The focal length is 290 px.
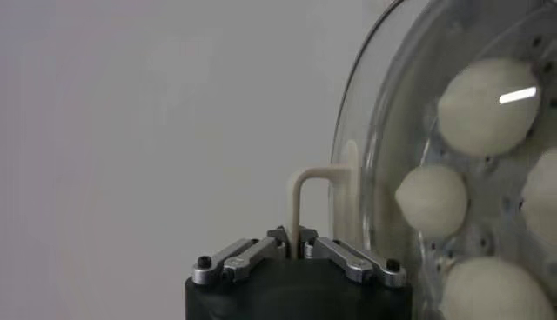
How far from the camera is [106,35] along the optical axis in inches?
20.59

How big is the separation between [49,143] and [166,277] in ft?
1.06

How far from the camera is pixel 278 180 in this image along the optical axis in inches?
20.29

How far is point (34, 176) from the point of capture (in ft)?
1.68

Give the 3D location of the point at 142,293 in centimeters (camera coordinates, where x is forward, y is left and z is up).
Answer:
(50.4, 24.4, -23.5)

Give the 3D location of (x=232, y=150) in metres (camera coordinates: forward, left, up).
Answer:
(0.515, 0.084, 0.020)

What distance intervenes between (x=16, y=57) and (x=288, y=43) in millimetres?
515

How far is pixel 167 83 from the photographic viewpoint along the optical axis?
518mm

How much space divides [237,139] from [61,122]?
323 mm

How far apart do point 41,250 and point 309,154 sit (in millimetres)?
508

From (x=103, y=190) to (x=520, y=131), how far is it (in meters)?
0.58

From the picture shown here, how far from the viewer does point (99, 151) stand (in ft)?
1.68

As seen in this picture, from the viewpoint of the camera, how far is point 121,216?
0.51 metres

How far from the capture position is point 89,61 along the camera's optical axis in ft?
1.71

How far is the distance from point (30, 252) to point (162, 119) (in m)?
0.33

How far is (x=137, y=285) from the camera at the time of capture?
0.50 meters

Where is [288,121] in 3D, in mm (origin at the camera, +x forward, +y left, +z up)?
(514, -16, 71)

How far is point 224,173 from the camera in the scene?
0.51 metres
